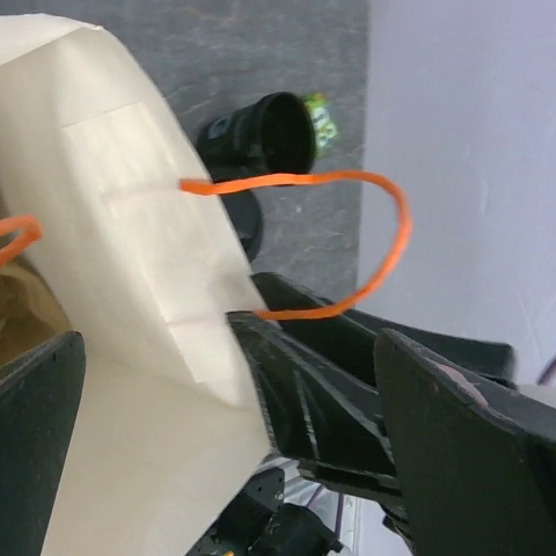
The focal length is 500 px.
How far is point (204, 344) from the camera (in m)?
0.264
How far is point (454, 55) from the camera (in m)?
0.695
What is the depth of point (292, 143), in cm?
52.4
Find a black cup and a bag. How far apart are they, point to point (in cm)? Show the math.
Black cup: at (257, 139), depth: about 45.2 cm
Bag: at (159, 433), depth: about 27.4 cm
Offset across the image: about 22.0 cm
Depth offset = 45.2 - 27.4 = 17.8 cm
Straight-line distance = sqrt(offset across the image^2 + depth offset^2) = sqrt(22.0^2 + 17.8^2) = 28.3 cm
